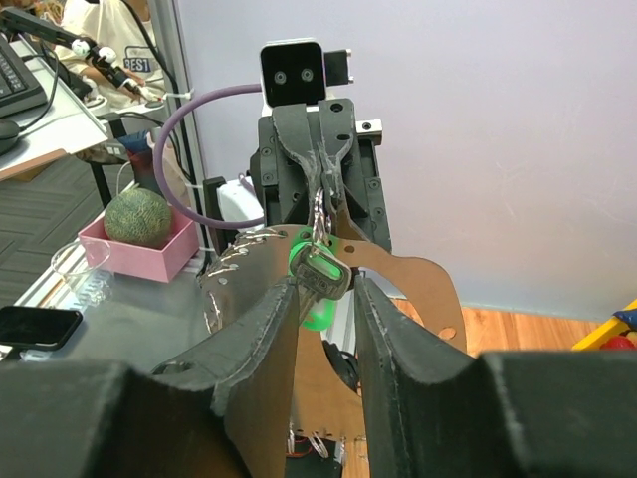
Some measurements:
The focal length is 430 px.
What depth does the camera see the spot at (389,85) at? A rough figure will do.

about 60 centimetres

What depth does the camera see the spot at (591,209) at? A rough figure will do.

about 65 centimetres

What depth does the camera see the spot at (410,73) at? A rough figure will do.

about 58 centimetres

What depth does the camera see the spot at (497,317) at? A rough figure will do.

about 73 centimetres

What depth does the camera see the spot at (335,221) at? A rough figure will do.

about 17 centimetres

